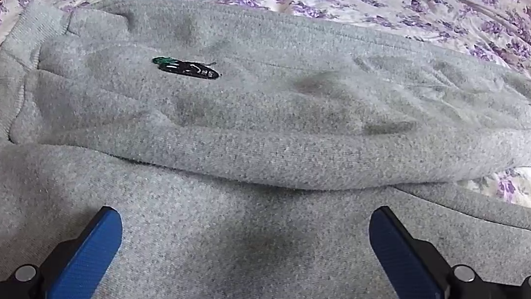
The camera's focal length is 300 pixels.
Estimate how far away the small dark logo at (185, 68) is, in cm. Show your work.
True size: about 4.6 cm
Edges: (151, 62), (219, 74)
Size in pixels = sqrt((219 - 151)^2 + (74 - 62)^2) = 69 px
Distance from the camera = focal length * true size / size in pixels = 300 * 4.6 / 69 = 20.0 cm
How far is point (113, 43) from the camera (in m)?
0.200
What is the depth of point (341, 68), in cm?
24.6
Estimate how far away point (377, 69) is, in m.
0.253
